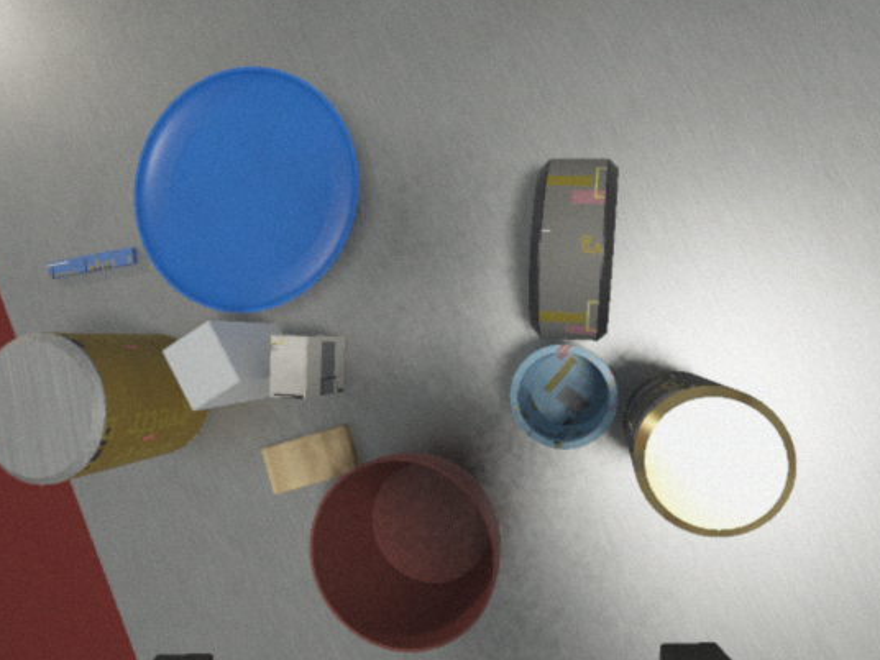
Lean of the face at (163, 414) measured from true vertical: 0 deg
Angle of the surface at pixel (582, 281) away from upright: 66 deg
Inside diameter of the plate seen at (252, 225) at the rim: 5 inches
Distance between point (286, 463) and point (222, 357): 4 inches
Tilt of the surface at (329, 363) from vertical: 0 deg
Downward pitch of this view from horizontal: 78 deg
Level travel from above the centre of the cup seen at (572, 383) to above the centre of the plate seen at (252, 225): 9 inches
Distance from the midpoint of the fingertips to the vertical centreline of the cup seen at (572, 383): 1 inch
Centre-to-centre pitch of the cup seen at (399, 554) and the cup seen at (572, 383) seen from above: 4 inches
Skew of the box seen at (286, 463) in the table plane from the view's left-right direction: 17 deg
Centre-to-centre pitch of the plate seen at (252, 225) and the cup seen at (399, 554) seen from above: 9 inches
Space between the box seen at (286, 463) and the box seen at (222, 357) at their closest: 1 inch
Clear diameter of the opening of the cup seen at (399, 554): 3 inches
